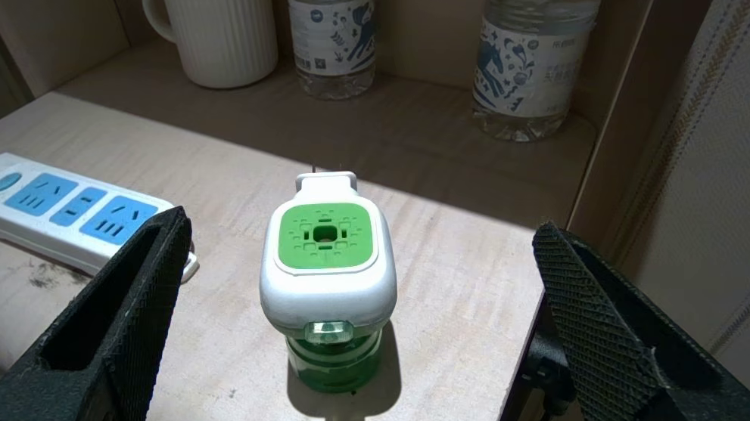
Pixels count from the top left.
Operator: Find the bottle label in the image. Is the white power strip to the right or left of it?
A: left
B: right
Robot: A
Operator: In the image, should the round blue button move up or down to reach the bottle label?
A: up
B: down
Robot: A
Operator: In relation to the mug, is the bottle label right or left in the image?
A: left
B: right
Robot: B
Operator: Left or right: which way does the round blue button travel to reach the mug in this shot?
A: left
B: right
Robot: B
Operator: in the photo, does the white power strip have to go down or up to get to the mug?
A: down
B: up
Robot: B
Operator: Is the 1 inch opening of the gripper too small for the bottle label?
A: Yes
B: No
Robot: A
